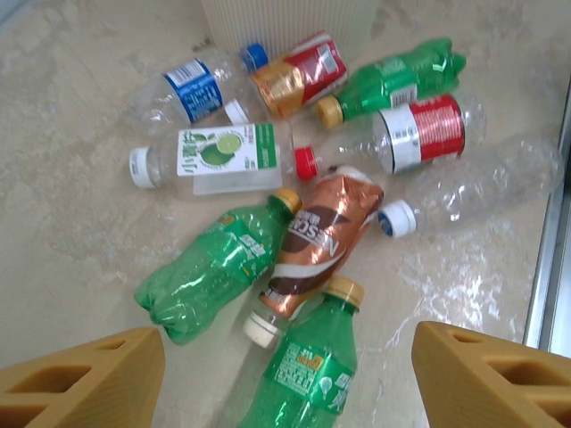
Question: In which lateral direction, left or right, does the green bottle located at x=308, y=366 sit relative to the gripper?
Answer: The answer is right.

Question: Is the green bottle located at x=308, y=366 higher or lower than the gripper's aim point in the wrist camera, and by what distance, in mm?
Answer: Looks like 125mm down.

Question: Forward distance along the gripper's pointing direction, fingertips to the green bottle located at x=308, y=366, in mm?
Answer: 96mm forward.

